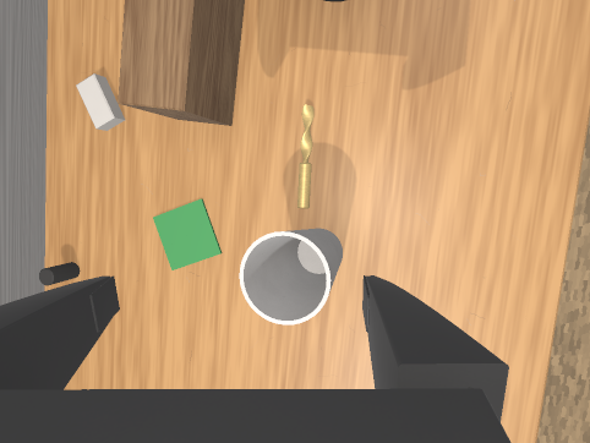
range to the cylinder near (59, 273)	44.4 cm
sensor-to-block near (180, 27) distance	31.7 cm
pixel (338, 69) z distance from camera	37.4 cm
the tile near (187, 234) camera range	42.8 cm
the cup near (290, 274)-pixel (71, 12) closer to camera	the cup near (290, 274)
